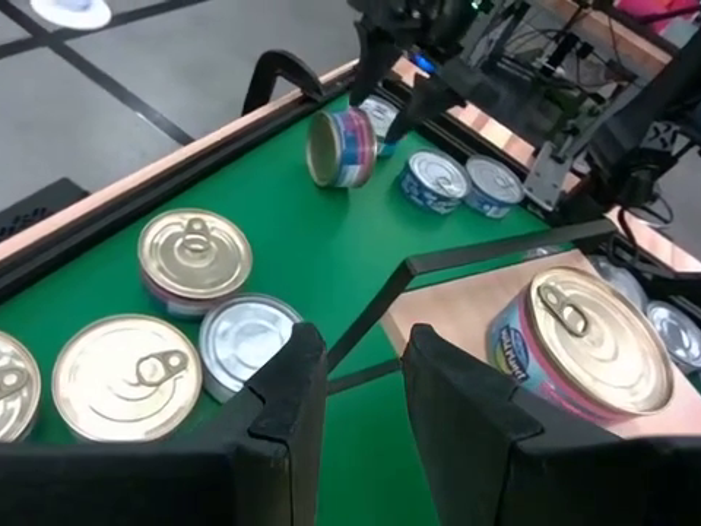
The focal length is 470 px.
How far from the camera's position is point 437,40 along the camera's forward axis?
1.386ft

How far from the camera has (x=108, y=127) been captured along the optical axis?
1604mm

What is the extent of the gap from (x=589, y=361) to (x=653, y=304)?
455 mm

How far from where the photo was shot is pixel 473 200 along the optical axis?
2.046ft

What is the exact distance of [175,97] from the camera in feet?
6.070

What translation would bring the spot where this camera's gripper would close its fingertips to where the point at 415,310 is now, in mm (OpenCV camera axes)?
(34, 7, 160)

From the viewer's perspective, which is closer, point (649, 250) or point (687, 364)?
point (687, 364)

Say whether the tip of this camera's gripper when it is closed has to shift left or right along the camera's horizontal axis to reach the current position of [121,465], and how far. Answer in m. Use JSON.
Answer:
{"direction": "left", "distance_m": 0.020}

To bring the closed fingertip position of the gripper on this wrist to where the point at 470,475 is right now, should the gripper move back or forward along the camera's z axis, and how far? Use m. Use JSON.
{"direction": "back", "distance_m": 0.040}

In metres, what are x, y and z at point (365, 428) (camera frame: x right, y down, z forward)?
(0.012, 0.133, 0.380)

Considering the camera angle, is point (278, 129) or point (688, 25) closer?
point (278, 129)

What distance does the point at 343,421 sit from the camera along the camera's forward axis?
0.376 metres

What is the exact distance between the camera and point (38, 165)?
139.3cm

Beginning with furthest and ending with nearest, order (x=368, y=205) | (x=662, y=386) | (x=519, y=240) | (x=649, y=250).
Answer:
(x=649, y=250)
(x=368, y=205)
(x=519, y=240)
(x=662, y=386)

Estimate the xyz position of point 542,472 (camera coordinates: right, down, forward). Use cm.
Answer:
(2.1, 2.3, 5.2)

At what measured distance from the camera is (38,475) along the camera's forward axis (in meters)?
0.034

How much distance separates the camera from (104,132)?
1.585 m

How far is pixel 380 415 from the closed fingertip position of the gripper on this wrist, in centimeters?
30.3

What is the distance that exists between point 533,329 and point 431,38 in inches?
11.59

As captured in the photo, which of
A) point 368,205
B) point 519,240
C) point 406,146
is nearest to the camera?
point 519,240

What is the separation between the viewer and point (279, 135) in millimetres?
566

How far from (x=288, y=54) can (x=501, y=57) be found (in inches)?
102.99

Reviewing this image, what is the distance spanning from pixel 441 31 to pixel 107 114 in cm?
158.7

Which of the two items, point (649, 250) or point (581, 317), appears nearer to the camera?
point (581, 317)

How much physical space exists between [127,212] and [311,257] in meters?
0.174

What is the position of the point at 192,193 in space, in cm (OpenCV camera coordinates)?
(-15.6, -6.8, 45.5)

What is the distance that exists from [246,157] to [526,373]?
383 millimetres
